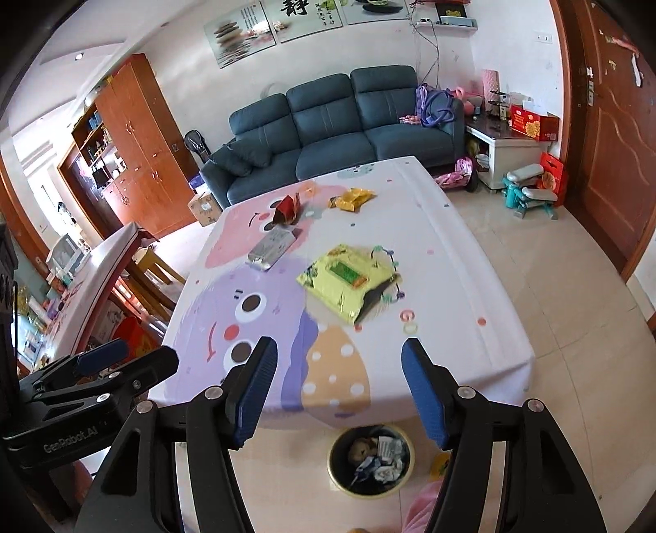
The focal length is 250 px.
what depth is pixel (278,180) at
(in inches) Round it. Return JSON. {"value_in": 68}
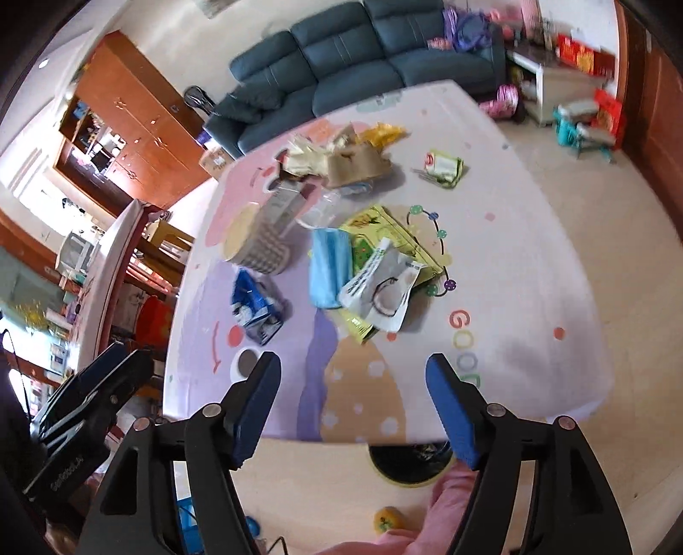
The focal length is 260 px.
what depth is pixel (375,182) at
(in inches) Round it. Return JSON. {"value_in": 14}
